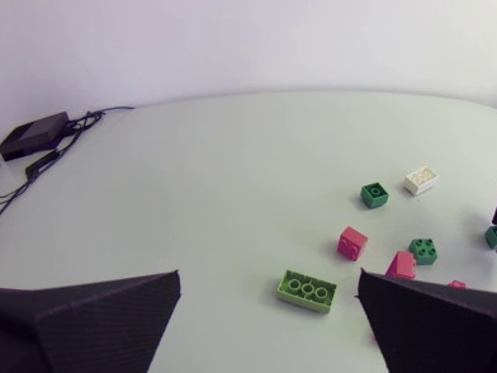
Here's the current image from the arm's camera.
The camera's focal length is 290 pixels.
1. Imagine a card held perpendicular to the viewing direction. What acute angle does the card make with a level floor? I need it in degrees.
48°
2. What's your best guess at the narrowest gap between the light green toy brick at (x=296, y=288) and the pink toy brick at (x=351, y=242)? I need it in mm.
51 mm
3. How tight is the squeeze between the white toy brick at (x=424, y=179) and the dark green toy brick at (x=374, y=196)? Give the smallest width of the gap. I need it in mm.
52 mm
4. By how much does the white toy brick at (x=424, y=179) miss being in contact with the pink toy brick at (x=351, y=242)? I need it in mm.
153 mm
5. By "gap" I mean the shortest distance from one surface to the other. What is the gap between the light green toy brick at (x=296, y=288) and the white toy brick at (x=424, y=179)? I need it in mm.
226 mm
